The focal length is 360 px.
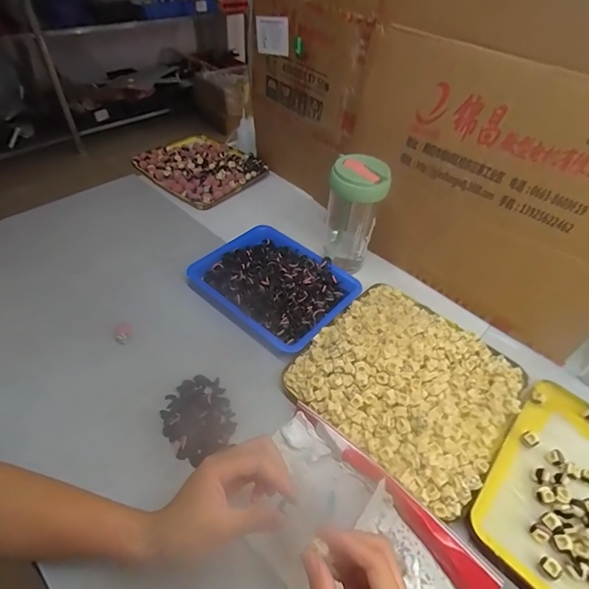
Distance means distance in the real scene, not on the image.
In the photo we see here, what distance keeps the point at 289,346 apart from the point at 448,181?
1.048 feet

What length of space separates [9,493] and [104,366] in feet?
0.616

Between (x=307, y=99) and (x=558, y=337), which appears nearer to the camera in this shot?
(x=558, y=337)

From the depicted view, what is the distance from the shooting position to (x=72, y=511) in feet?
0.973

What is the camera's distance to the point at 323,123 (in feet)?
1.954

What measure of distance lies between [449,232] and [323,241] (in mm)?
196

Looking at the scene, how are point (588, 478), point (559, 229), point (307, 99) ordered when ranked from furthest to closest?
point (307, 99)
point (559, 229)
point (588, 478)

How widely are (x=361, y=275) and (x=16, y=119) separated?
1.888m

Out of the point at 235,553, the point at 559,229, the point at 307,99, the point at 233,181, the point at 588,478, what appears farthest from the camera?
the point at 233,181

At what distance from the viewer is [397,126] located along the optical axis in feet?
1.669

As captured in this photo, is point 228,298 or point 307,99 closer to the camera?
point 228,298

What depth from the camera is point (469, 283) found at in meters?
0.544

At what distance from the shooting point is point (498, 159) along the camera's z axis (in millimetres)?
456

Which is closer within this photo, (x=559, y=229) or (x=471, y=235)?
(x=559, y=229)

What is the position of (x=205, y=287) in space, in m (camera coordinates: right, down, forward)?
(-0.129, -0.009, 0.521)

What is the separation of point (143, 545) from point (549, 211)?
556mm

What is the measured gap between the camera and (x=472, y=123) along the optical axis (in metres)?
0.457

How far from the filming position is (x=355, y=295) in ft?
1.735

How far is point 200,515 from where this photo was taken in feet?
0.922

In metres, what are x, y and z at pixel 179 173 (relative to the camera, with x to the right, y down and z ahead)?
(-0.230, -0.242, 0.727)

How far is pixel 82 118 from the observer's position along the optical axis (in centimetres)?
200.2

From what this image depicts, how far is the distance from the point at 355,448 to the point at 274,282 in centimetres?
23.8

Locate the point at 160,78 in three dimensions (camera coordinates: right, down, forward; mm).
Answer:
(-811, -1300, 2189)
